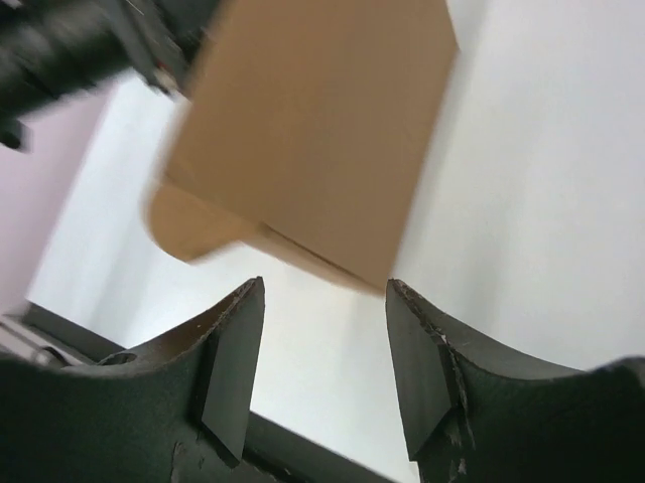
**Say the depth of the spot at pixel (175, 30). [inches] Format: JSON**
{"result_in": 8.4}

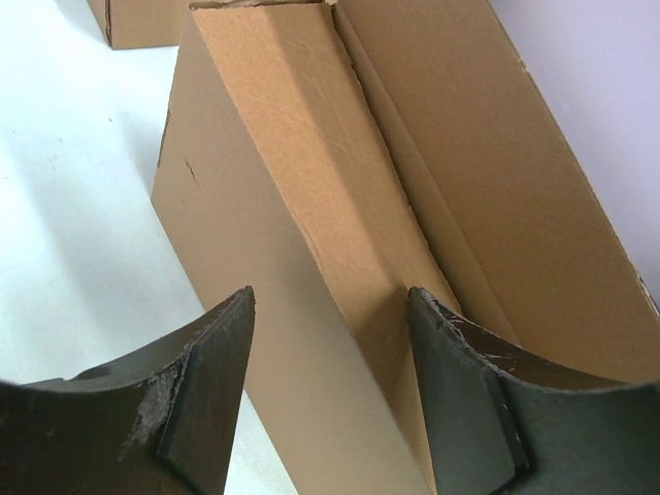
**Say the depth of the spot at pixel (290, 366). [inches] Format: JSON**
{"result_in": 7.9}

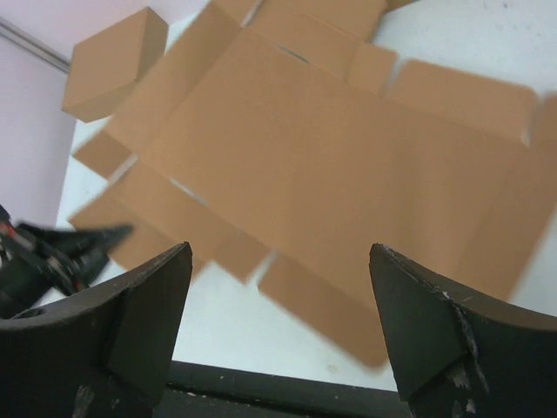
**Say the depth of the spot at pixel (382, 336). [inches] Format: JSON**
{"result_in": 15.6}

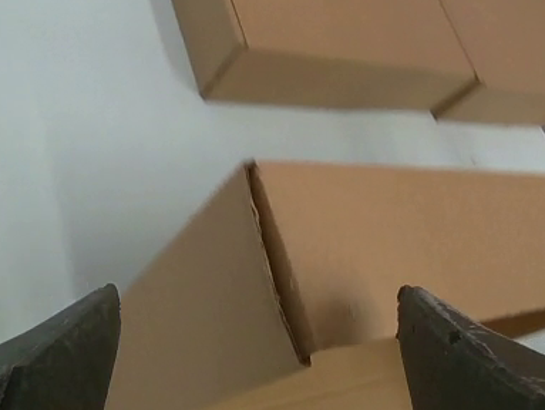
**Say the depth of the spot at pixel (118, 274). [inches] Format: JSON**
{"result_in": 12.6}

